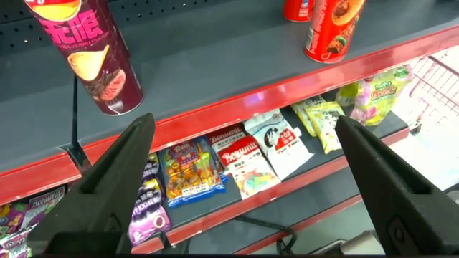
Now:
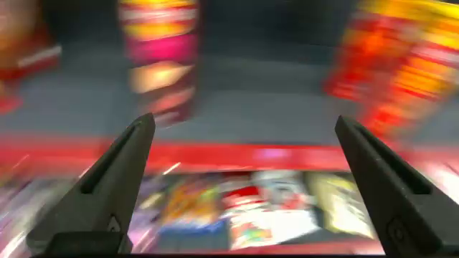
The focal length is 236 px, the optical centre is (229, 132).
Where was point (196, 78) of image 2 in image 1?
[146, 49]
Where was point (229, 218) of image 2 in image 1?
[233, 171]
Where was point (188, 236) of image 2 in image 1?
[199, 200]
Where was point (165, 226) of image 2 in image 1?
[174, 199]
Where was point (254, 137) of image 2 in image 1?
[220, 92]
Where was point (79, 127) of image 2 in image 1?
[41, 140]
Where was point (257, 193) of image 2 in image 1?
[251, 141]
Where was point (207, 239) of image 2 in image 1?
[217, 197]
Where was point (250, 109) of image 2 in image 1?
[209, 64]
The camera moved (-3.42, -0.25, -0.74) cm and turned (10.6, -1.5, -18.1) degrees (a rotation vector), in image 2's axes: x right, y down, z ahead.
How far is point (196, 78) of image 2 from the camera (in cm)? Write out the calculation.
Match in image 1: (146, 49)
Lens distortion: small
With the camera's turn undone = (146, 49) rotated by (-10.6, 1.5, 18.1) degrees = (178, 76)
Parallax in x = 178 - 196 = -18 px
Pixels from centre = 178 - 229 = -51 px
Depth = (focal length * move right - pixels from centre * move ahead) / parallax = (236 * (-3.42) - (-51) * (-0.74)) / (-18) = (-807.12 - 37.74) / (-18) = -844.86 / (-18) = 46.9 cm
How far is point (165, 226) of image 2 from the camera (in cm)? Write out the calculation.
Match in image 1: (174, 199)
Lens distortion: small
With the camera's turn undone = (174, 199) rotated by (-10.6, 1.5, 18.1) degrees = (151, 227)
Parallax in x = 151 - 165 = -14 px
Pixels from centre = 151 - 229 = -78 px
Depth = (focal length * move right - pixels from centre * move ahead) / parallax = (236 * (-3.42) - (-78) * (-0.74)) / (-14) = (-807.12 - 57.72) / (-14) = -864.84 / (-14) = 61.8 cm
